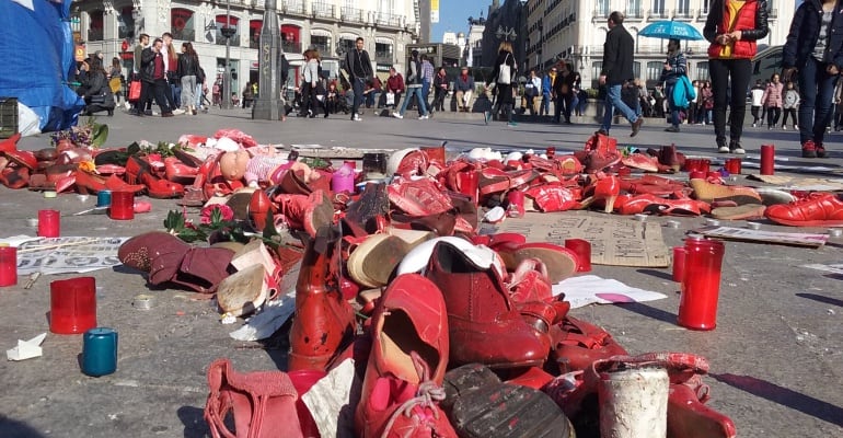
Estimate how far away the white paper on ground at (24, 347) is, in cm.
253.6
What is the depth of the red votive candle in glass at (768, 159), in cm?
810.2
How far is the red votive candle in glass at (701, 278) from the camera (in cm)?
299.6
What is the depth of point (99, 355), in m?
2.385
